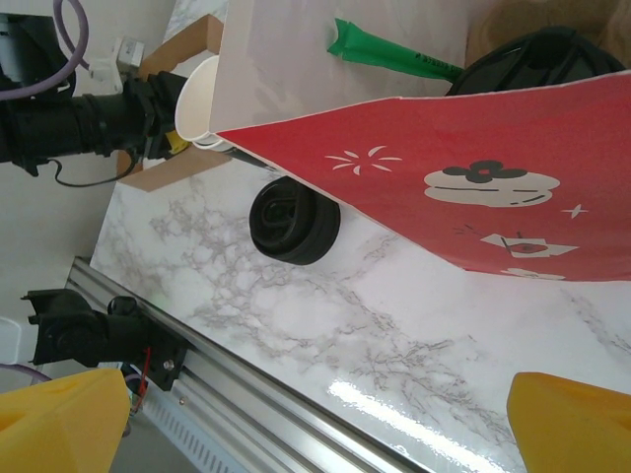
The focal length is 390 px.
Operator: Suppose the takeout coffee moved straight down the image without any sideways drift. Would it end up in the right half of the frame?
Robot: no
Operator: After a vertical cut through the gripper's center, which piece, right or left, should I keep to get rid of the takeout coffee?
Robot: right
